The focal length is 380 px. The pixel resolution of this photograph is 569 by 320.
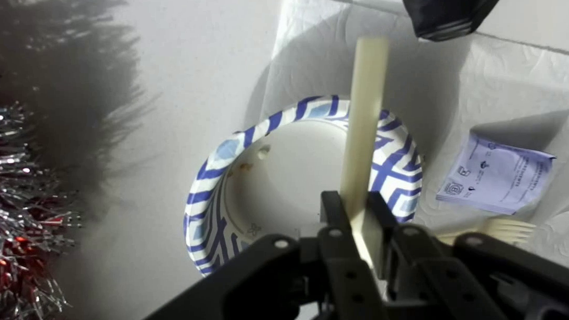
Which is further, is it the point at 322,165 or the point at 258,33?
the point at 322,165

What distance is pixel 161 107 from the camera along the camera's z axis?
0.210m

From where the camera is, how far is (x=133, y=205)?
231 mm

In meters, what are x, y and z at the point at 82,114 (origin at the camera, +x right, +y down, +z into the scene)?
(-0.105, -0.024, 0.199)

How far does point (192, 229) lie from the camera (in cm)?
20.4

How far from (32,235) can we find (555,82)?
35.1 centimetres

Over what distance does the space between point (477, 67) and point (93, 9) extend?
0.230 m

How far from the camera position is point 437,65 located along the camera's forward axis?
24.8 cm

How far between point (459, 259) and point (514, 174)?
0.697 ft

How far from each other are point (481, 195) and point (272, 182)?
0.552 ft

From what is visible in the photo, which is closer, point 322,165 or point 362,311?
point 362,311

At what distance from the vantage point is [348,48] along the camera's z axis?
0.737 feet

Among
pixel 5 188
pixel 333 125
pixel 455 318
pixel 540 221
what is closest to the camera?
pixel 455 318

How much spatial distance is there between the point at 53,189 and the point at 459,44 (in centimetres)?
25.4

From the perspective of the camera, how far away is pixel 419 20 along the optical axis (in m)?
0.187

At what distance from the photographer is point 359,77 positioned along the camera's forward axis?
0.462 feet

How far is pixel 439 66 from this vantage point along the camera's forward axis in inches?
9.80

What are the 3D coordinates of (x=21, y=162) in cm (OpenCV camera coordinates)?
(-11.8, 0.1, 17.3)

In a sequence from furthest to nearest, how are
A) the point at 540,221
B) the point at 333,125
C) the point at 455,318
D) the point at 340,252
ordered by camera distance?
the point at 540,221 → the point at 333,125 → the point at 340,252 → the point at 455,318

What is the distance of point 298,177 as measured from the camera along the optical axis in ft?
0.830

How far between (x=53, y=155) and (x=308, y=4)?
0.518 feet

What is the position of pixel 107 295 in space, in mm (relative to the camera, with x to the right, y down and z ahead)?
(-118, 91, 254)

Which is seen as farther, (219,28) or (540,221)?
(540,221)
